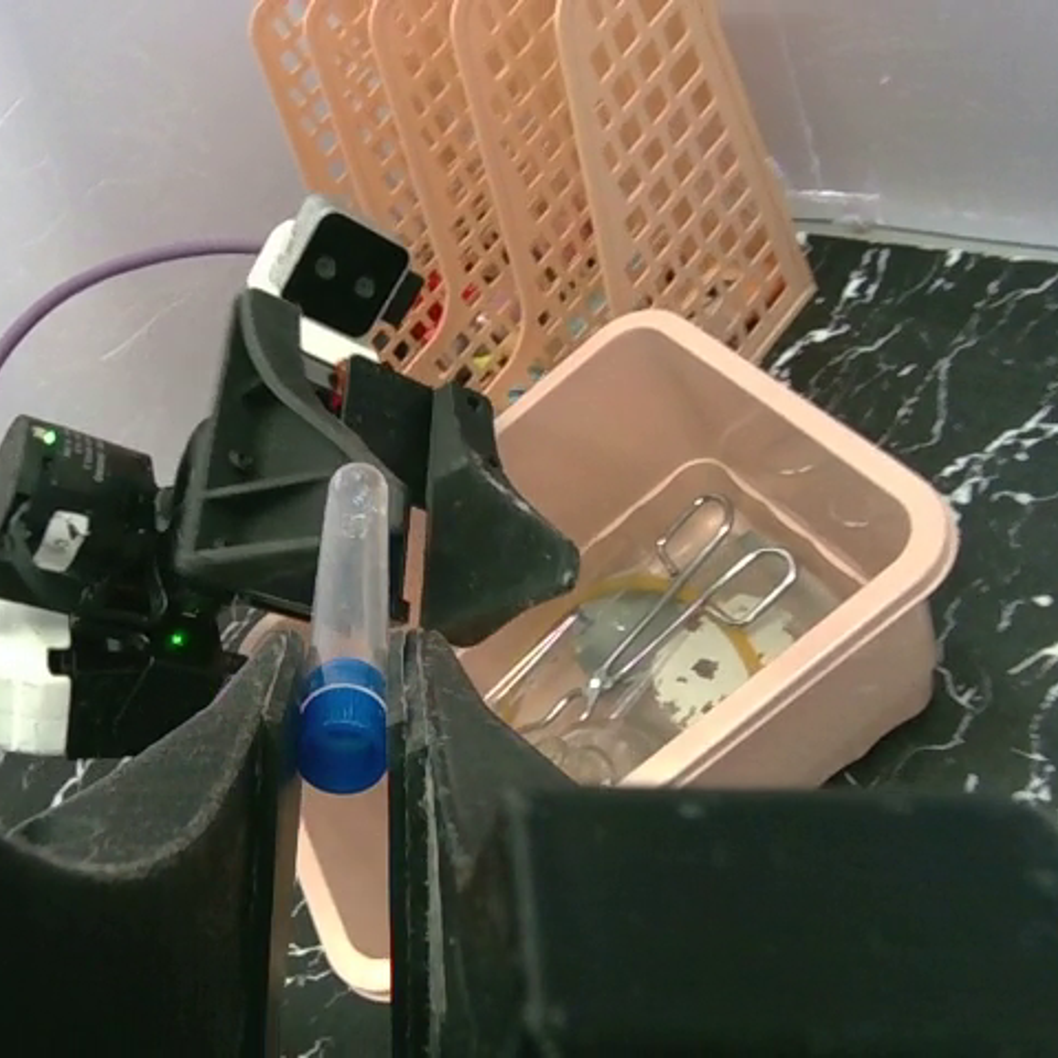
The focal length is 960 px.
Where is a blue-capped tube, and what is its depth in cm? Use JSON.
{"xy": [353, 552], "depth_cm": 17.1}
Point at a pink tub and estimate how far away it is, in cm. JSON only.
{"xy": [880, 497], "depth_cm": 36.2}
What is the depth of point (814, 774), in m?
0.425
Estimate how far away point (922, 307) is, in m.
0.560
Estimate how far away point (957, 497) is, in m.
0.486
